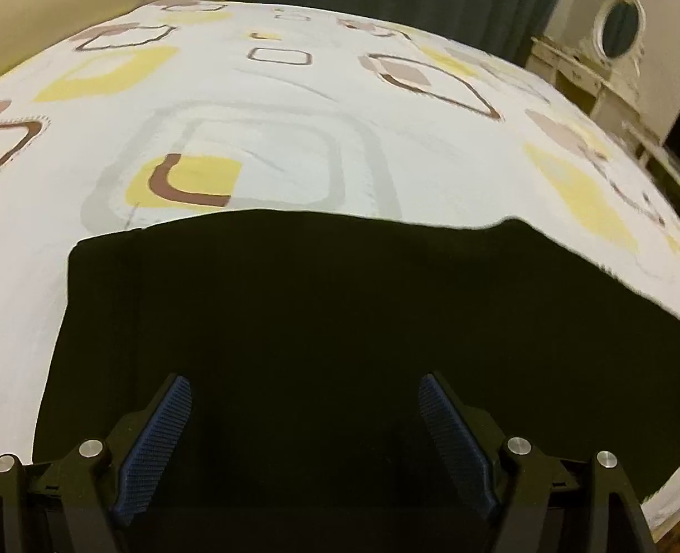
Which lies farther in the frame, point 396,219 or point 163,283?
point 396,219

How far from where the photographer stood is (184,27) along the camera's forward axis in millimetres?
601

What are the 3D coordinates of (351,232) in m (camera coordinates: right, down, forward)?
(0.007, -0.024, 0.186)

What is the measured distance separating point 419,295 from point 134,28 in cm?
93.5

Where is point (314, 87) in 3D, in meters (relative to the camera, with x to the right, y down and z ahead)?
(-0.028, -0.245, 0.394)

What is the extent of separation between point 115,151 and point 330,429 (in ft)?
0.931

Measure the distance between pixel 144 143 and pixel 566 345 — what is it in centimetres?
36.8

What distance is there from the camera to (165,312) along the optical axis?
137 millimetres

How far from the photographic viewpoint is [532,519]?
0.144 feet

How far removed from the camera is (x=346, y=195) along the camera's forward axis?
0.251m

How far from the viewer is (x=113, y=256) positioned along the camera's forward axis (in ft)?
0.477

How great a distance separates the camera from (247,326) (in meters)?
0.141

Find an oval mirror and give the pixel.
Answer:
(618, 25)

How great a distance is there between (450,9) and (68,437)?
3099 millimetres

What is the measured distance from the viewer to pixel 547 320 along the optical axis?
0.194 meters

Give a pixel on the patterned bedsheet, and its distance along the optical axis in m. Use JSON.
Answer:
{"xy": [280, 98], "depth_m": 0.354}

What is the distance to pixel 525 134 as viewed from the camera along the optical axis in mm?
495

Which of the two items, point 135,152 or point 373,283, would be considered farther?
point 135,152
